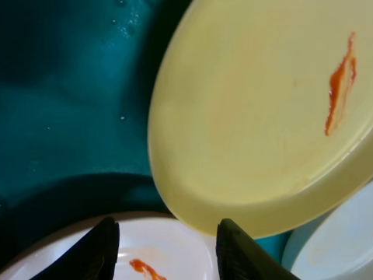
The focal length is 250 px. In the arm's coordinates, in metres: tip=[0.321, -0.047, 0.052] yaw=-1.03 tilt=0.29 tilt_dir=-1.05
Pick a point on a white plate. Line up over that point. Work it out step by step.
White plate: at (175, 248)
Where the gripper would land: (137, 156)
Offset right in the image ≈ 0.021 m
Offset up in the image ≈ -0.071 m
Image right, in the arm's axes = (cos(yaw), sin(yaw)) = (cos(-1.03), sin(-1.03)) = (0.515, -0.857)
Image up, in the arm's axes = (-sin(yaw), cos(yaw)) = (0.857, 0.515)
Move = offset right × image right + offset up × image up = 0.021 × (0.515, -0.857) + (-0.071) × (0.857, 0.515) = (-0.050, -0.055) m
Goal = tip + move = (0.321, -0.047) + (-0.050, -0.055) = (0.271, -0.102) m
Length of the move = √((-0.050)² + (-0.055)²) = 0.074 m
Lined up before the move (within 0.02 m)? 0.074 ≥ 0.02, so no
